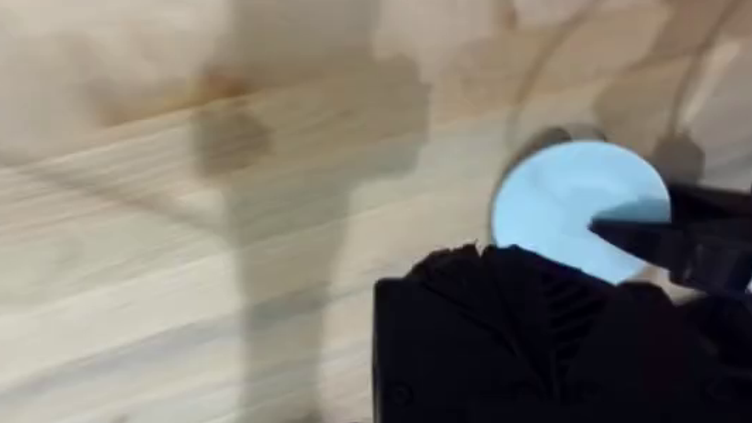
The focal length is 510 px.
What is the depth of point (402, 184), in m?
0.335
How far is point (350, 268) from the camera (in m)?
0.356
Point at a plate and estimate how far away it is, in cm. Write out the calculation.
Position in the image: (558, 193)
Opposite edges: (502, 173), (654, 222)
Span in pixels = √((654 − 502)² + (222 − 173)²) = 160 px
Real span ≈ 11.0 cm
Distance = focal length × real span ÷ span in pixels = 510 × 11.0 ÷ 160 = 35.1 cm
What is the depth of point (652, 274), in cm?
46.6
